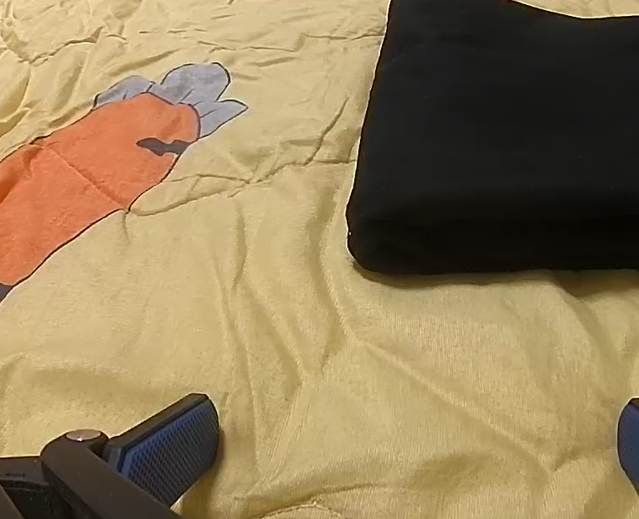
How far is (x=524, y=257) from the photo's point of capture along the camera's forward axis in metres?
0.178

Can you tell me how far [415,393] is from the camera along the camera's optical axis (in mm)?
153

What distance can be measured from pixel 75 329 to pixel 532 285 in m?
0.137

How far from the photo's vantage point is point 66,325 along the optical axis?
181 mm

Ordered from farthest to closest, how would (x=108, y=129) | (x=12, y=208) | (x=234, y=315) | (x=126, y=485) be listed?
1. (x=108, y=129)
2. (x=12, y=208)
3. (x=234, y=315)
4. (x=126, y=485)

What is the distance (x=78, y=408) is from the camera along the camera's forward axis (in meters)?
0.155

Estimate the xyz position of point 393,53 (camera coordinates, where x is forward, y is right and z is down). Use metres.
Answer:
(0.271, 0.031, -0.093)

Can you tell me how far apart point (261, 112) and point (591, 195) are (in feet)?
0.518

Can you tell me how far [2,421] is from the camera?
0.499ft

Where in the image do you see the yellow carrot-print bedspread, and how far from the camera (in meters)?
(166, 300), 0.186 meters

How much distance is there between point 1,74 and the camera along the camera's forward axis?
36.2 cm

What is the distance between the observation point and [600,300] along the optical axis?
0.171m

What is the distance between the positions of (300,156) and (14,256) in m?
0.117

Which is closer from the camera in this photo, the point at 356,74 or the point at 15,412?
the point at 15,412

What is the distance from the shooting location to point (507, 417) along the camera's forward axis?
14.3 cm

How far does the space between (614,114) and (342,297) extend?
130mm

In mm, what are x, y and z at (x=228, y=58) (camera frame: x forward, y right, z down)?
(332, -53, -110)

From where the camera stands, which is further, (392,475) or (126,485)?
(392,475)
